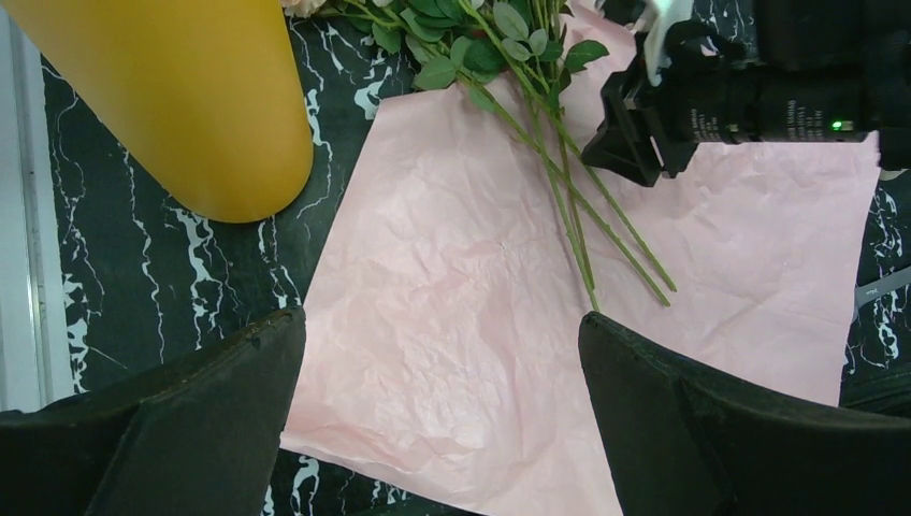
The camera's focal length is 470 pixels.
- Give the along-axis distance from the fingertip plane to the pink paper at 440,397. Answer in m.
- ~0.085m
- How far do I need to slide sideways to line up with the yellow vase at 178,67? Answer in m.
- left 0.101m
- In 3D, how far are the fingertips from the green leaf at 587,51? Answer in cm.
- ~34.3cm
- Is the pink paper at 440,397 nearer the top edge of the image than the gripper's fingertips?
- no
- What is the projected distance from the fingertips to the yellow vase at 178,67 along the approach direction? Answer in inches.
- ~3.5in
